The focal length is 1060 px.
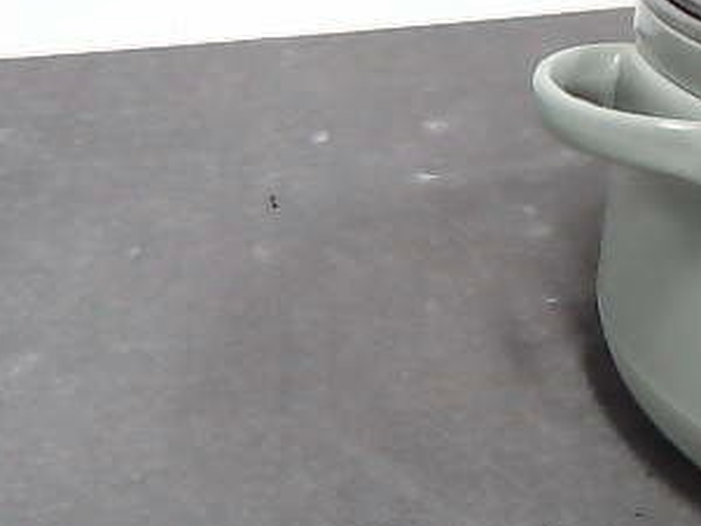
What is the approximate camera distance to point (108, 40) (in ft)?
2.505

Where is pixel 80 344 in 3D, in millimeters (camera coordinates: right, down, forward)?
(-106, 32, 417)

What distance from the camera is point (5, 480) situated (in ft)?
1.130

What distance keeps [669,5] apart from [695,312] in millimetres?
80

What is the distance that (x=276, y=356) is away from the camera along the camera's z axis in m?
0.400

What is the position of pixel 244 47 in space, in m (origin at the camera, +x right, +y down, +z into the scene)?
(-0.073, -0.147, 0.746)

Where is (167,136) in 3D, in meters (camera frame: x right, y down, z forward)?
(-0.103, -0.071, 0.610)

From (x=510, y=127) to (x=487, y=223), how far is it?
117 millimetres

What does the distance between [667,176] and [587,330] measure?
6.03 inches

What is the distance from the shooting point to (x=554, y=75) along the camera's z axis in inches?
11.28

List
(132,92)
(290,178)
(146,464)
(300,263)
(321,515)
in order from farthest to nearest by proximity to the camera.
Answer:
(132,92) → (290,178) → (300,263) → (146,464) → (321,515)

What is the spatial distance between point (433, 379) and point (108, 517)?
124mm

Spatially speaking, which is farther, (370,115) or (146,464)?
(370,115)

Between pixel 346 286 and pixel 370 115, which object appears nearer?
pixel 346 286

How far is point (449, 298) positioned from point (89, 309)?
0.487ft

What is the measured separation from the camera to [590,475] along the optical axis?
32.7cm

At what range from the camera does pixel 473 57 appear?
27.43 inches

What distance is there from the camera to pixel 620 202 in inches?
12.40

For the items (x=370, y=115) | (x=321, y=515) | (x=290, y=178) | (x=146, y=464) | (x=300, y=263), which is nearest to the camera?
(x=321, y=515)

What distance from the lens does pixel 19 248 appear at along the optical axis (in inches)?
19.44

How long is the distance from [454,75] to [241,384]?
1.116 ft

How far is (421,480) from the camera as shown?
1.086 ft

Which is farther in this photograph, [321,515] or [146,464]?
[146,464]
